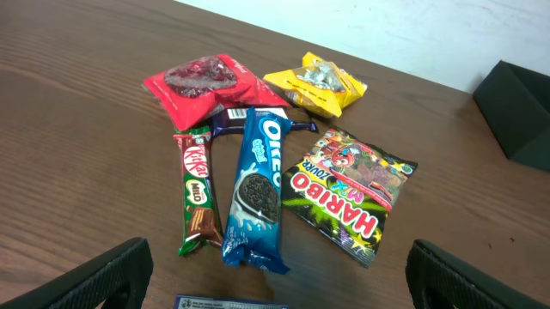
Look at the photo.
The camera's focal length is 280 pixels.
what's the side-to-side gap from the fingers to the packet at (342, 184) 6.9 centimeters right
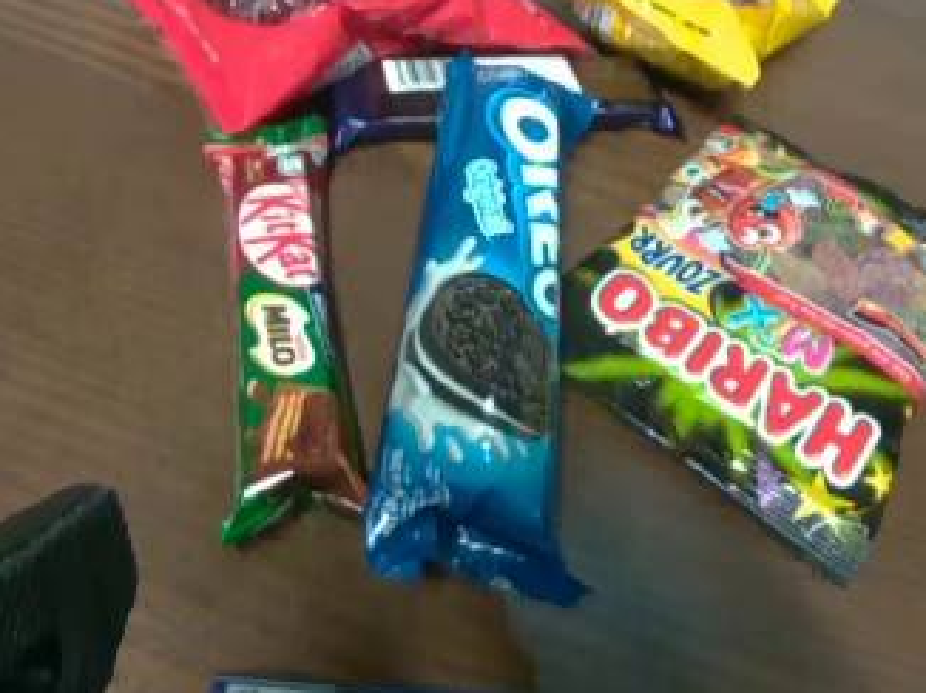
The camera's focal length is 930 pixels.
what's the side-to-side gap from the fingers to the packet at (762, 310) 6.9 centimeters right
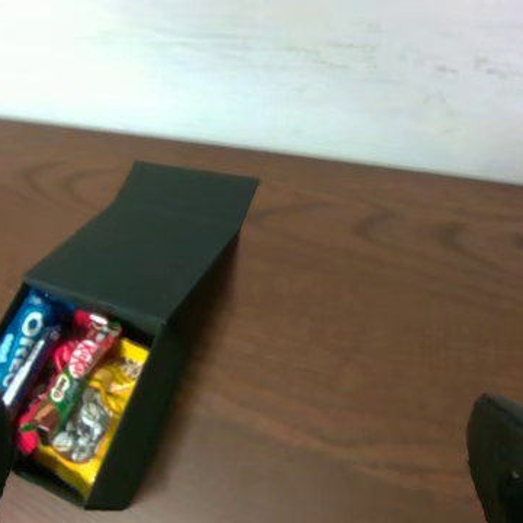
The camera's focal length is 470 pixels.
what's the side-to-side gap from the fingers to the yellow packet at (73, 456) 15.9 centimeters left
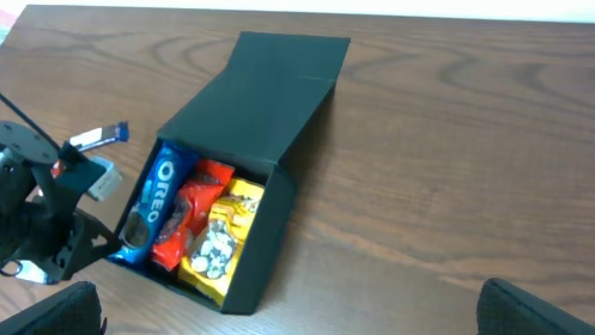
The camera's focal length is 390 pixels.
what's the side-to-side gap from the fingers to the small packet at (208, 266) 9.5 centimeters left
